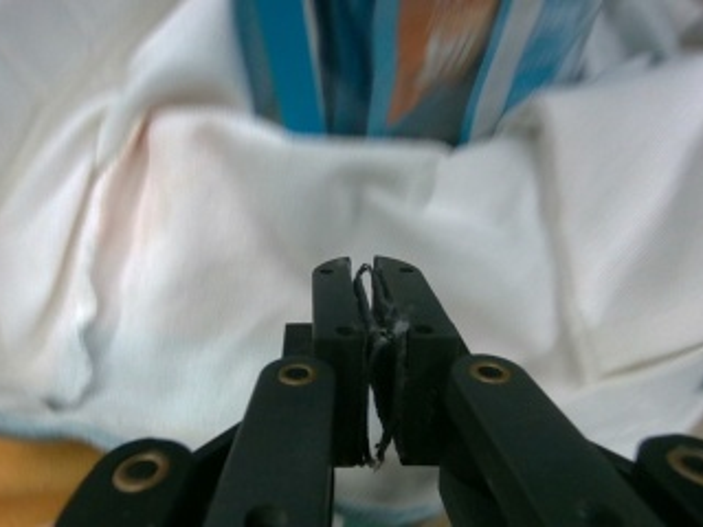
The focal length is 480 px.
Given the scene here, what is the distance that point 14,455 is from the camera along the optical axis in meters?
0.122

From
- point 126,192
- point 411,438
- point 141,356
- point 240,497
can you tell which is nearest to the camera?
point 240,497

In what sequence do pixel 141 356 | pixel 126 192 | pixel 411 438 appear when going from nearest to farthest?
pixel 411 438 < pixel 141 356 < pixel 126 192

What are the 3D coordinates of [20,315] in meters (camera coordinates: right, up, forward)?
(-0.125, -0.019, 0.172)

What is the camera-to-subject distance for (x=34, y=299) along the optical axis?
174mm

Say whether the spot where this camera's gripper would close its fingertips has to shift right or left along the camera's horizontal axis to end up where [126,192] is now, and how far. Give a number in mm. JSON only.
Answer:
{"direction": "left", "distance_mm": 96}

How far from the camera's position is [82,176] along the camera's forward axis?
19.9 centimetres

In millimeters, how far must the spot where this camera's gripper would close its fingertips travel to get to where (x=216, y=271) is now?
75

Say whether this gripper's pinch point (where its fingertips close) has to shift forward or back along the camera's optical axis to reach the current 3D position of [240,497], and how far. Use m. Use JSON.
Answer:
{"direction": "back", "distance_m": 0.061}

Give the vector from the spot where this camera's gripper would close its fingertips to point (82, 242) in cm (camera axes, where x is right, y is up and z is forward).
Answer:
(-10.9, 1.6, 6.8)

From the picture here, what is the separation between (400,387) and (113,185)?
16.3cm

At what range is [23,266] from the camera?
0.182m

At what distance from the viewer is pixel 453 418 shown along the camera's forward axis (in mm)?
73

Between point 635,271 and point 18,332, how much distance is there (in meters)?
0.222

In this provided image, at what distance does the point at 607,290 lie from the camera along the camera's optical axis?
0.166m

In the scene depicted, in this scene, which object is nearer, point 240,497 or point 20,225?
point 240,497

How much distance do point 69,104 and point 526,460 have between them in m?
0.244

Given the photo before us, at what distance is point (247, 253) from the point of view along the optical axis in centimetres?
17.1

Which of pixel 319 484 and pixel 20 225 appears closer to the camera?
pixel 319 484

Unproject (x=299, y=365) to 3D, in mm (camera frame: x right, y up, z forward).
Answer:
(-8, -16, 76)

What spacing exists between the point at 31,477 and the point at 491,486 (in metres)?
0.114

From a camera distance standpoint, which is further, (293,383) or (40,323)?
(40,323)

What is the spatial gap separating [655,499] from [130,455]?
2.62 inches

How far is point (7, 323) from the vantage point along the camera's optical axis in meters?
0.170

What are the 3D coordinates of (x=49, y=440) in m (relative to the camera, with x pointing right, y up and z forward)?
(-0.085, -0.050, 0.128)

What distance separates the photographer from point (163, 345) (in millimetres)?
160
